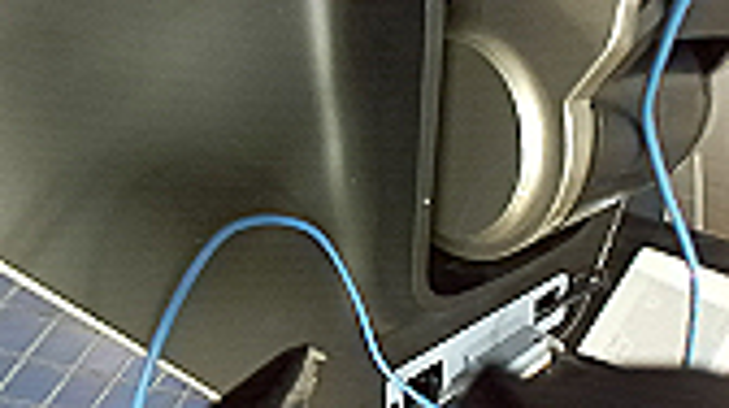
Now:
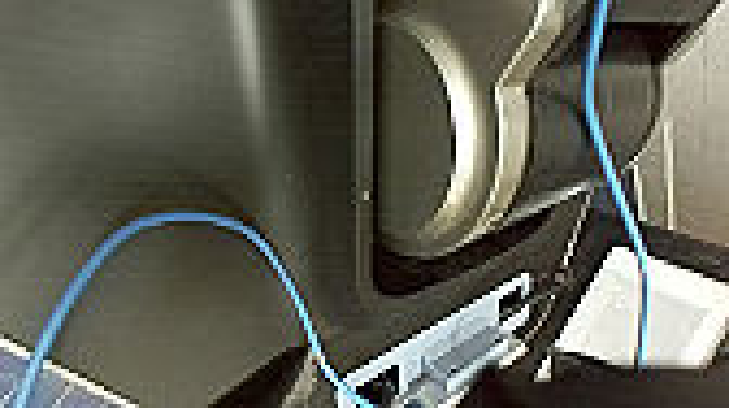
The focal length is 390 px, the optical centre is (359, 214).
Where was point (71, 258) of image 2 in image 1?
[167, 256]
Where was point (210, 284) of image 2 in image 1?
[281, 281]
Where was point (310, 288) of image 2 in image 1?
[368, 286]
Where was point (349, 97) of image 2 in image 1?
[416, 109]
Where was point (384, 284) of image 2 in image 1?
[437, 284]
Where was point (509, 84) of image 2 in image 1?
[578, 99]
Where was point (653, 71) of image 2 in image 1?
[704, 80]
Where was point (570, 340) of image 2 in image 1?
[596, 342]
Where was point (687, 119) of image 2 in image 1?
[720, 117]
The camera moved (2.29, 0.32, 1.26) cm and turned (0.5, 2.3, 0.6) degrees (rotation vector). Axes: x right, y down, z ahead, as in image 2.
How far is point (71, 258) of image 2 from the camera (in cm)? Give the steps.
Same point in image 1: (167, 256)
Lens distortion: small
Without the rotation = (167, 256) rotated by (-0.5, -2.3, -0.6) degrees = (147, 263)
Parallax in x = 147 − 71 = 76 px
Pixels from centre = 147 − 359 = -212 px
Depth = (focal length × move right − pixels from centre × move ahead) ÷ parallax = (390 × 2.29 − (-212) × 1.26) ÷ 76 = (893.1 − (-267.12)) ÷ 76 = 1160.22 ÷ 76 = 15.3 cm
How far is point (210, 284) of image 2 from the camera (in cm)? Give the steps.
Same point in image 1: (281, 281)
Lens distortion: small
Without the rotation = (281, 281) rotated by (-0.5, -2.3, -0.6) degrees = (265, 286)
Parallax in x = 265 − 210 = 55 px
Pixels from centre = 265 − 359 = -94 px
Depth = (focal length × move right − pixels from centre × move ahead) ÷ parallax = (390 × 2.29 − (-94) × 1.26) ÷ 55 = (893.1 − (-118.44)) ÷ 55 = 1011.54 ÷ 55 = 18.4 cm
